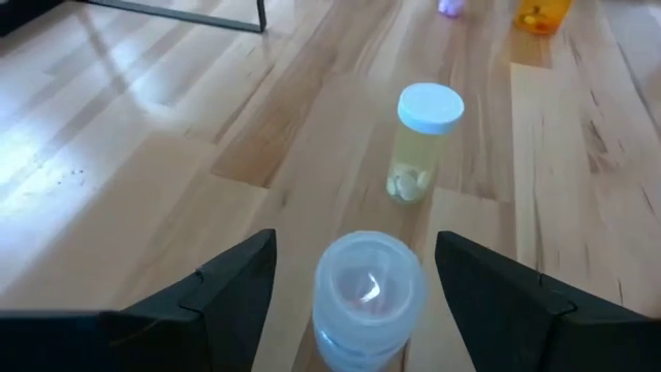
**Supposing the image were spun a quarter turn twice, would the yellow-green bottle at (430,107) lie to the right or left of the orange bottle at (544,20)?
A) right
B) left**
A)

**Judging sizes from this photo as if everything were the same distance away, would you underestimate or overestimate the size of the orange bottle at (544,20) relative to the yellow-green bottle at (430,107)?
A) underestimate
B) overestimate**
A)

**To stop the yellow-green bottle at (430,107) from being pushed sideways into the orange bottle at (544,20), which side of the yellow-green bottle at (430,107) should a stopper go on, right or left, as the camera sees it?
A) left
B) right**
B)

**Suppose a depth sensor read the yellow-green bottle at (430,107) as exactly as far away as the orange bottle at (544,20), and the reading for the orange bottle at (544,20) was accurate. Was the reading for the yellow-green bottle at (430,107) too low or too high?
A) too low
B) too high**
B)

